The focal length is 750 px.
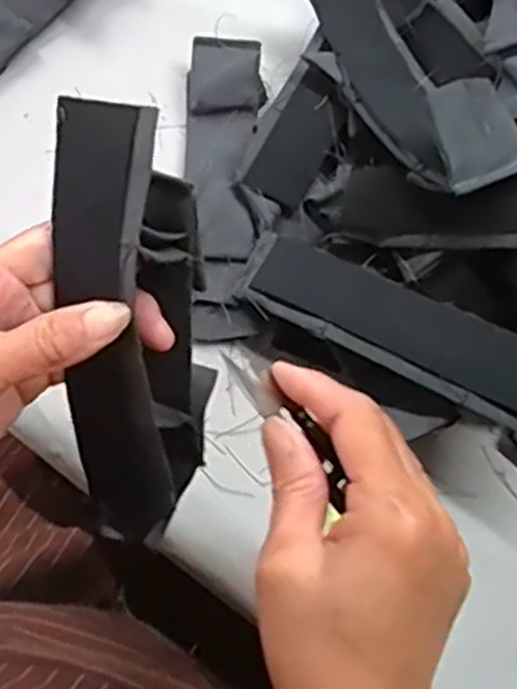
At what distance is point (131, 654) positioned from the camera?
0.420 m

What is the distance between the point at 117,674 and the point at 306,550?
183mm

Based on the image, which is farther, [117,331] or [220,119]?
[220,119]

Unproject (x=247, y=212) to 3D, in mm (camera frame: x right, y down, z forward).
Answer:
(-7, -82, 460)

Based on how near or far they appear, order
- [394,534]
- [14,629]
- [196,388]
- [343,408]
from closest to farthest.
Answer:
[394,534] < [343,408] < [196,388] < [14,629]

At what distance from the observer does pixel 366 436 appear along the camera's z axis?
0.270 meters

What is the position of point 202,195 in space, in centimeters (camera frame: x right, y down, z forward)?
(-3.5, -9.2, 45.8)

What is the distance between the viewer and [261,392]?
30.3 cm

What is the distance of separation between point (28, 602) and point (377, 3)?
0.416m

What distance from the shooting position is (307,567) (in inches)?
10.13

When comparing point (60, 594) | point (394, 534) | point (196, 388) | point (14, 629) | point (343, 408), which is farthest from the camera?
point (60, 594)

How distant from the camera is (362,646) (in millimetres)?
250

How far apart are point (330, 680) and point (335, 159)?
0.301 metres

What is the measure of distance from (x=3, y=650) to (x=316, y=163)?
31.6 centimetres

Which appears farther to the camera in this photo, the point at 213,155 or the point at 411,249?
the point at 213,155

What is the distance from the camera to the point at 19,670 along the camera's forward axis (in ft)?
1.207

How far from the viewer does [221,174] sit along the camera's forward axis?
1.521 feet

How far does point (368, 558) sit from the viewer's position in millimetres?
250

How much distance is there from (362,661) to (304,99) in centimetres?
32.5

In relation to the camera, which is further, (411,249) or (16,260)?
(411,249)

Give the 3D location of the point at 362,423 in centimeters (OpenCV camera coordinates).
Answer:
(3.7, 2.8, 27.3)

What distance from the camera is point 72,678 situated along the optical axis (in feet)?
1.220

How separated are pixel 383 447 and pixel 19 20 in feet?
1.227
